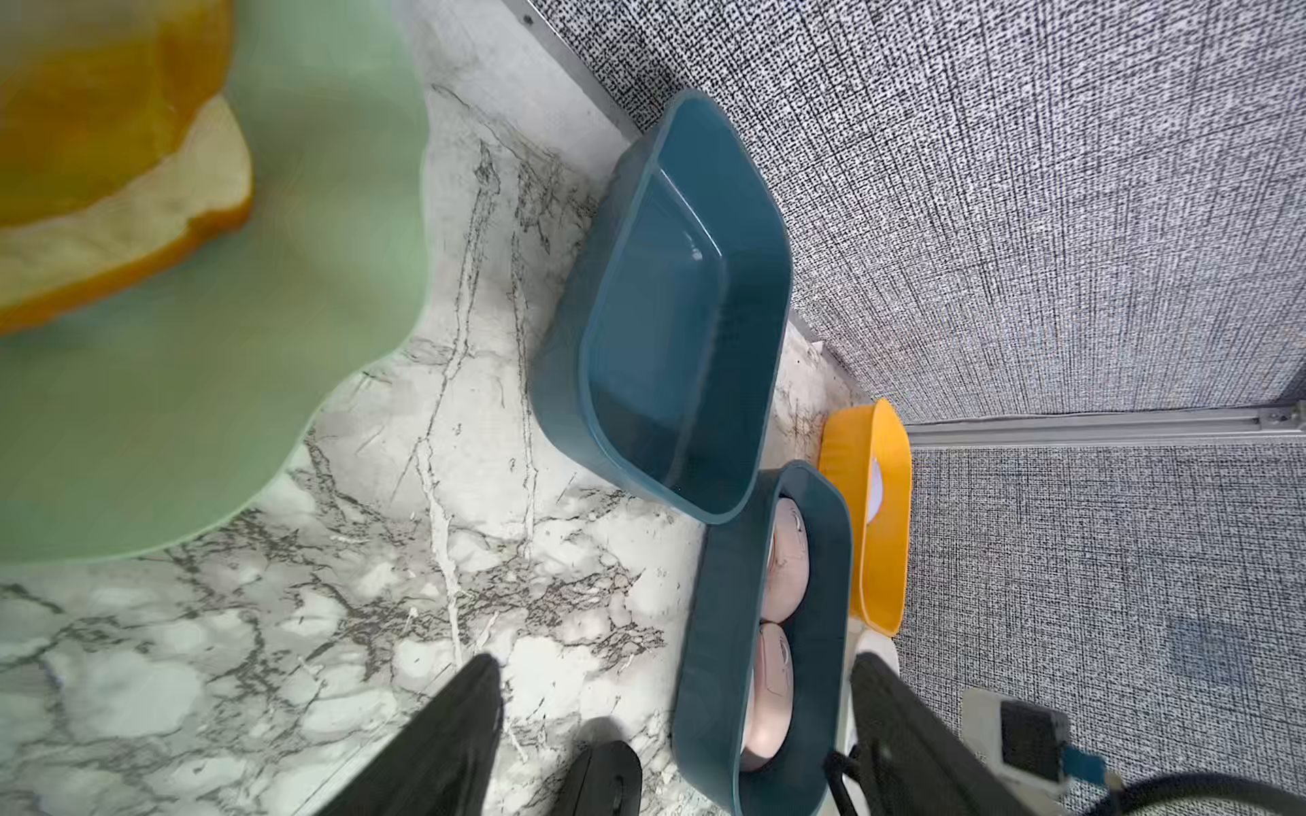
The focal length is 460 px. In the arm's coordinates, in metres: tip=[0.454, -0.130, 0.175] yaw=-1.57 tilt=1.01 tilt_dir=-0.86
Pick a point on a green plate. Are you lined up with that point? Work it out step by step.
Green plate: pixel (160, 398)
Going straight down, the gripper lands at: (382, 571)
Error right in the image ≈ -0.070 m
Error up in the image ≈ 0.060 m
Image right, in the arm's axes = (cos(yaw), sin(yaw)) = (cos(-1.57), sin(-1.57)) = (0.001, -1.000)
Image up, in the arm's axes = (-sin(yaw), cos(yaw)) = (1.000, 0.001)
Move = error right × image right + error up × image up = -0.070 × (0.001, -1.000) + 0.060 × (1.000, 0.001) = (0.060, 0.070) m
Target = tip + move = (0.454, -0.130) + (0.060, 0.070) = (0.514, -0.060) m
Distance to move = √(0.060² + 0.070²) = 0.092 m
Lined up (within 0.02 m)? 0.092 ≥ 0.02, so no
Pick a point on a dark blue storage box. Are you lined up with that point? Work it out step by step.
Dark blue storage box: pixel (660, 352)
Going straight down, the gripper lands at: (382, 571)
Error right in the image ≈ 0.174 m
Error up in the image ≈ 0.122 m
Image right, in the arm's axes = (cos(yaw), sin(yaw)) = (cos(-1.57), sin(-1.57)) = (0.001, -1.000)
Image up, in the arm's axes = (-sin(yaw), cos(yaw)) = (1.000, 0.001)
Move = error right × image right + error up × image up = 0.174 × (0.001, -1.000) + 0.122 × (1.000, 0.001) = (0.122, -0.174) m
Target = tip + move = (0.454, -0.130) + (0.122, -0.174) = (0.576, -0.304) m
Distance to move = √(0.122² + (-0.174)²) = 0.213 m
Lined up (within 0.02 m)? 0.213 ≥ 0.02, so no
